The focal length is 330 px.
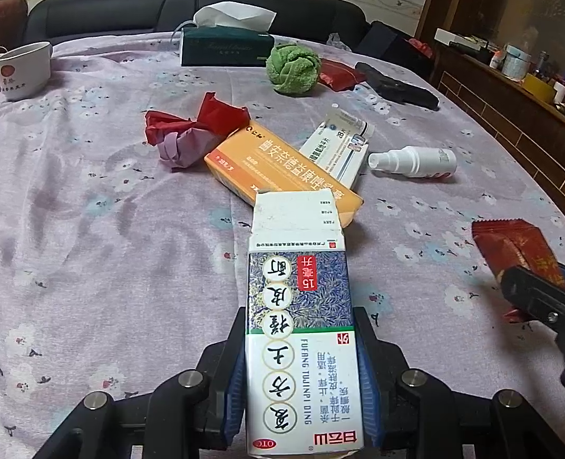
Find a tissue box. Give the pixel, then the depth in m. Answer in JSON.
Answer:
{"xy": [226, 40], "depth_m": 0.421}

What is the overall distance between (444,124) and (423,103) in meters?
0.06

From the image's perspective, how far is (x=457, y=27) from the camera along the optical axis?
1.05 meters

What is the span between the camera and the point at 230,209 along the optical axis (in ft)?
0.69

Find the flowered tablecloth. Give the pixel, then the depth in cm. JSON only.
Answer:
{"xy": [41, 225], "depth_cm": 16.6}

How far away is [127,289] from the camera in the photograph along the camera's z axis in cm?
15.0

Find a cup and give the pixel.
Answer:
(24, 69)

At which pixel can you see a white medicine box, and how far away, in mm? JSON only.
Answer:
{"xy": [302, 335], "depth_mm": 94}

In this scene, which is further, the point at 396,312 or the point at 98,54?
the point at 98,54

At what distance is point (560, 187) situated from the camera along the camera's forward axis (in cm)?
58.9

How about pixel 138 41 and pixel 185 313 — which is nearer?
pixel 185 313

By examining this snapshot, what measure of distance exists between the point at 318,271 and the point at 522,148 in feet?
3.02

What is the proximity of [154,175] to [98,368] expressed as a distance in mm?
146

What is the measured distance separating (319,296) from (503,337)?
0.497ft

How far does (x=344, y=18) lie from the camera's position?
128.1 cm

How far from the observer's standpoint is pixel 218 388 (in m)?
0.08

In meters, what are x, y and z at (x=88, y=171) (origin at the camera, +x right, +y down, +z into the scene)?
(-0.149, -0.045, 0.214)

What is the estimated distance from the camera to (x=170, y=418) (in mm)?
63

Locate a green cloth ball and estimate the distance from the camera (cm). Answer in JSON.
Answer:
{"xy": [293, 68], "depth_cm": 36.4}

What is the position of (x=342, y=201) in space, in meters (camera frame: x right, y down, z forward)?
(0.035, -0.016, 0.185)

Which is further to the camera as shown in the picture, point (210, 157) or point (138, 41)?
point (138, 41)

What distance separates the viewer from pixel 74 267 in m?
0.15

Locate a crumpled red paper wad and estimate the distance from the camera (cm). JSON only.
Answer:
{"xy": [194, 135], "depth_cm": 21.2}
